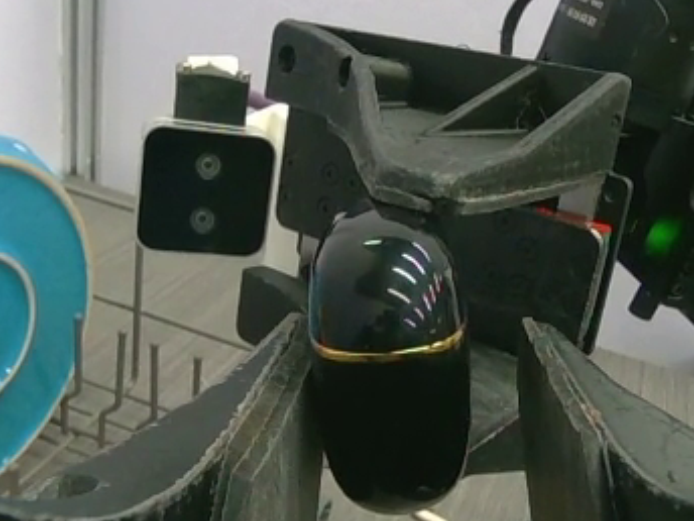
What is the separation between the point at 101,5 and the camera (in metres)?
0.887

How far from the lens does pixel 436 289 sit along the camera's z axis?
0.368ft

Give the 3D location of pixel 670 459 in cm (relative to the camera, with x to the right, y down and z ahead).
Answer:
(3.3, 2.0, 7.8)

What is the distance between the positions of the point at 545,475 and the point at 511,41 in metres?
0.233

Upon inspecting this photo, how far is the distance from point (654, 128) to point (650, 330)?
21.29 inches

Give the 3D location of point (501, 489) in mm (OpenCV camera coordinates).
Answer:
(107, 158, 541)

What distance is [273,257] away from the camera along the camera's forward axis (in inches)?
11.39

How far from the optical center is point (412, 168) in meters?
0.124

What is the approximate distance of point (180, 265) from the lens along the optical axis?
0.767 metres

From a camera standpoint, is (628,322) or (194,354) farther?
(628,322)

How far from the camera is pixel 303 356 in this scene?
124mm

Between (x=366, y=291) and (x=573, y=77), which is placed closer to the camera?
(x=366, y=291)

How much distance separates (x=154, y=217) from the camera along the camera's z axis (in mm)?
259

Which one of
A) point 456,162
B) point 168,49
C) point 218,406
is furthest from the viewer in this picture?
point 168,49

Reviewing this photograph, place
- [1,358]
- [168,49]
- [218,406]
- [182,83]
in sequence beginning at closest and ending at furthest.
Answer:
1. [218,406]
2. [182,83]
3. [1,358]
4. [168,49]

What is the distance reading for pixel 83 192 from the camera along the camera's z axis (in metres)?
0.884

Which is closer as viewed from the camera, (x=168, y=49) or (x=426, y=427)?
(x=426, y=427)

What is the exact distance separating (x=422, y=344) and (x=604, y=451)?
0.034 meters

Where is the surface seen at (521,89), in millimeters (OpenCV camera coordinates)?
(41, -40, 182)

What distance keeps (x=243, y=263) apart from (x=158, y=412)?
9.43 inches

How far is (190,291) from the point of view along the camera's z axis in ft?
2.386

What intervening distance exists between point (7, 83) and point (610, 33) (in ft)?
2.416
